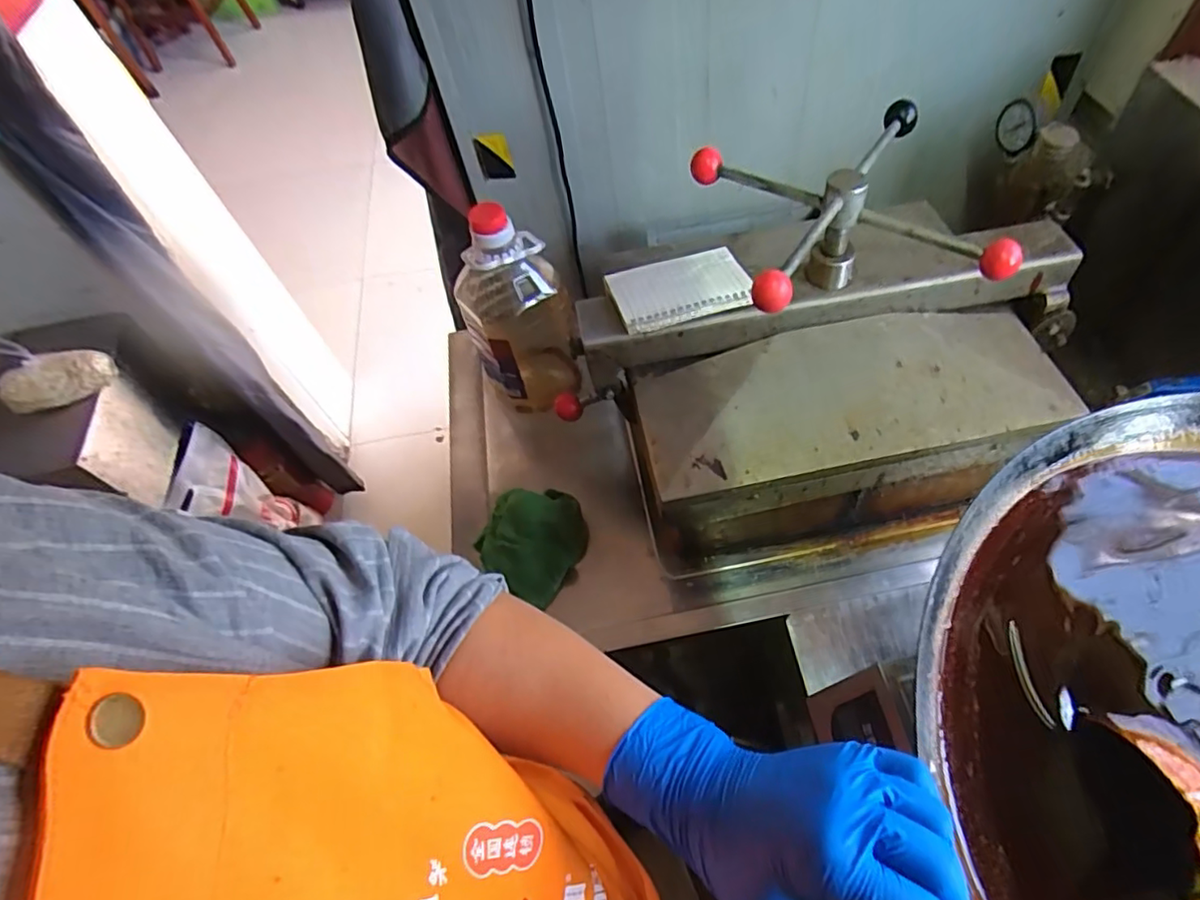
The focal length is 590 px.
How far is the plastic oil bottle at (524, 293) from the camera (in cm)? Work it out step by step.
Opposite edges: (470, 209), (556, 400)
True size ≈ 26.9 cm
Size in the image = √((556 − 470)² + (400 − 209)²) = 209 px
Distance from the camera = focal length × true size / size in the image = 590 × 26.9 / 209 = 75.9 cm
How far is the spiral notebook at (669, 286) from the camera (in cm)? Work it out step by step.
Opposite edges: (615, 307), (747, 272)
True size ≈ 14.5 cm
Size in the image = √((747 − 615)² + (307 − 272)²) = 137 px
Distance from the camera = focal length × true size / size in the image = 590 × 14.5 / 137 = 62.4 cm
